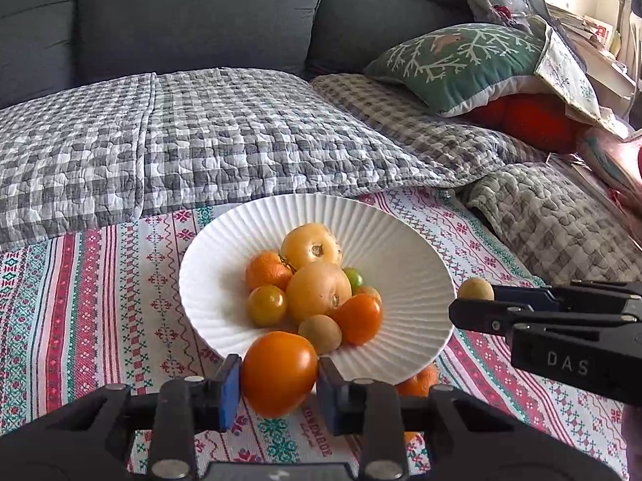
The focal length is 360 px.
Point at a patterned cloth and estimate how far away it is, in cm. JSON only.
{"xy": [12, 335], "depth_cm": 24.5}
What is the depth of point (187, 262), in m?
0.28
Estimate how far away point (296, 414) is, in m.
0.23
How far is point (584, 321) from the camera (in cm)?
11.4
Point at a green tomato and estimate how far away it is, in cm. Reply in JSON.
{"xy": [357, 283], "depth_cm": 28.6}
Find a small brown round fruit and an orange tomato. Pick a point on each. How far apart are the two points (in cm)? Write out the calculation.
Small brown round fruit: at (320, 329), depth: about 23.3 cm
Orange tomato: at (279, 364), depth: about 14.0 cm
Offset in the image plane: about 2.7 cm
Depth offset = 23.3 - 14.0 = 9.3 cm
Straight-line distance = sqrt(offset in the image plane^2 + depth offset^2) = sqrt(2.7^2 + 9.3^2) = 9.7 cm
